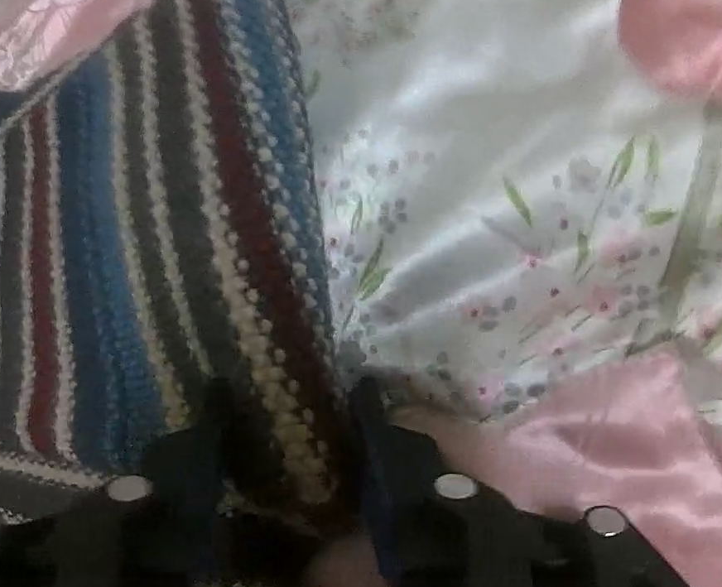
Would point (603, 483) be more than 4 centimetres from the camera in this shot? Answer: Yes.
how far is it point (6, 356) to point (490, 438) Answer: 18.2 centimetres.
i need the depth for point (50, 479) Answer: 14.6 centimetres.
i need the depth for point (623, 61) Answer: 10.2 centimetres.
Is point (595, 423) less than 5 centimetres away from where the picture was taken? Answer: No.
